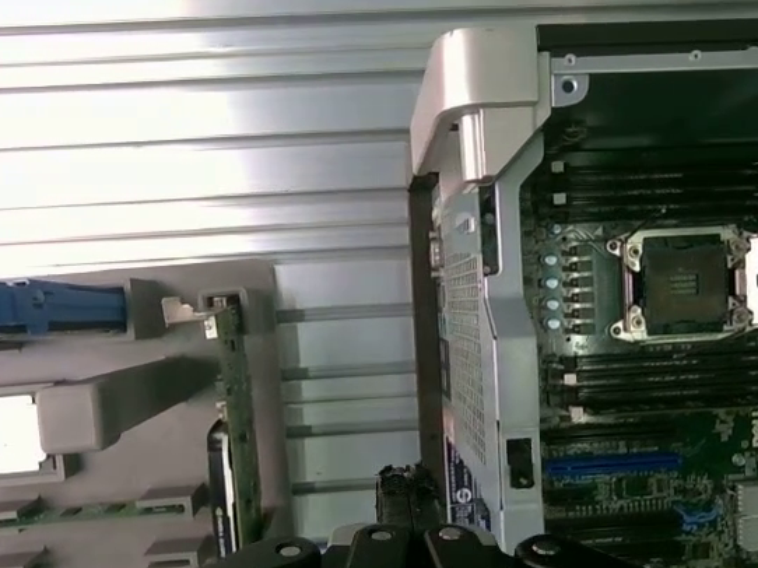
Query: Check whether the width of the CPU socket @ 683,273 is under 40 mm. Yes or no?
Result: No
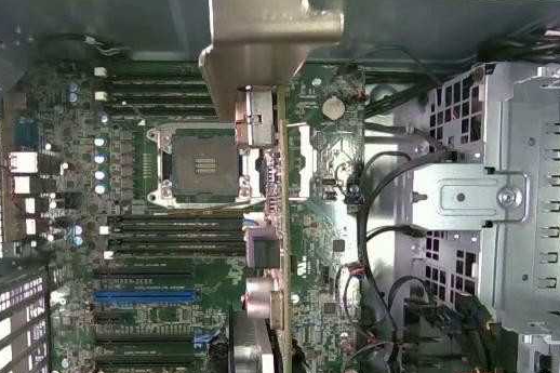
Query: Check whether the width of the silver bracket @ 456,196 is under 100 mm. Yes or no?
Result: Yes
